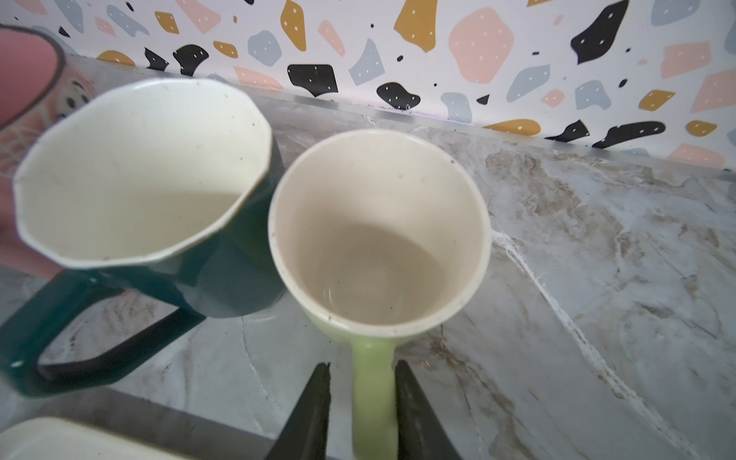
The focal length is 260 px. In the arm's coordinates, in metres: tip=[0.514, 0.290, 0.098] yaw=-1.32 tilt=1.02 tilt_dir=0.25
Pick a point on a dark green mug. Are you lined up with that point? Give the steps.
Dark green mug: pixel (143, 171)
Going straight down, the gripper lands at: (359, 375)
Error right in the image ≈ -0.099 m
Error up in the image ≈ 0.077 m
Image right, in the arm's axes = (cos(yaw), sin(yaw)) = (cos(-1.32), sin(-1.32)) = (0.248, -0.969)
Image up, in the arm's axes = (-sin(yaw), cos(yaw)) = (0.969, 0.248)
Move = error right × image right + error up × image up = -0.099 × (0.248, -0.969) + 0.077 × (0.969, 0.248) = (0.050, 0.115) m
Goal = tip + move = (0.514, 0.290) + (0.050, 0.115) = (0.564, 0.405) m
Distance to move = √(0.050² + 0.115²) = 0.125 m
Lined up (within 0.02 m)? 0.125 ≥ 0.02, so no
